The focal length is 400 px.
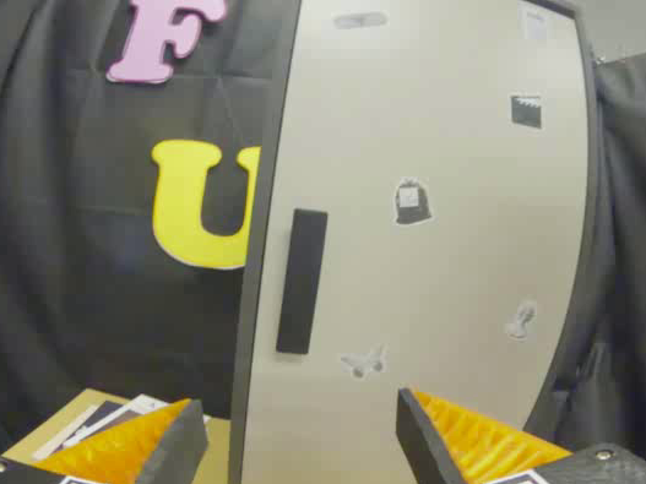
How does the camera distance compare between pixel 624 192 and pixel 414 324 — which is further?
pixel 624 192

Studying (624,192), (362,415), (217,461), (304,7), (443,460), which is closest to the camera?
(443,460)

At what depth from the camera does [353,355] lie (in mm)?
392

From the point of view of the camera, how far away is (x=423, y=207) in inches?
14.97

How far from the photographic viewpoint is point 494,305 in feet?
1.316

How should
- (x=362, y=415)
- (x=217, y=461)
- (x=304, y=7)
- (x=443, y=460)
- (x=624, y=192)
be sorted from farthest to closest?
(x=624, y=192) → (x=217, y=461) → (x=362, y=415) → (x=304, y=7) → (x=443, y=460)

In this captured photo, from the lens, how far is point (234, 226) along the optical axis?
2.921 feet

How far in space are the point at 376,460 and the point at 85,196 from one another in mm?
883

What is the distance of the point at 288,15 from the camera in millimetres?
356

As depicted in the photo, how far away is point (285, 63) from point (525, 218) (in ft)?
1.052

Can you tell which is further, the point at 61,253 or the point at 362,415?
the point at 61,253

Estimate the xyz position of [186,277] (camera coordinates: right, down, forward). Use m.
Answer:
(-0.317, 0.099, 0.875)

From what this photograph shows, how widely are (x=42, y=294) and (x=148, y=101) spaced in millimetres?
634

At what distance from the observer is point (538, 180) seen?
39.1cm

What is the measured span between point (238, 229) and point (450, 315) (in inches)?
23.91

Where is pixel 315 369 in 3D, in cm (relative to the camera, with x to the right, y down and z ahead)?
(-0.6, 15.2, 39.1)

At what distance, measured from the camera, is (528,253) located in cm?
39.9

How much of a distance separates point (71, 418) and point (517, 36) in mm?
1170

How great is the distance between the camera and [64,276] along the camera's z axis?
32.28 inches

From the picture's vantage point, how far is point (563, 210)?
1.310 feet

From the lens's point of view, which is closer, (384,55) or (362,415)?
(384,55)

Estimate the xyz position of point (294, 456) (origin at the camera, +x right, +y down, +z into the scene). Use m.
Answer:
(-0.029, 0.296, 0.409)

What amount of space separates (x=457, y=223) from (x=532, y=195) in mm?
103
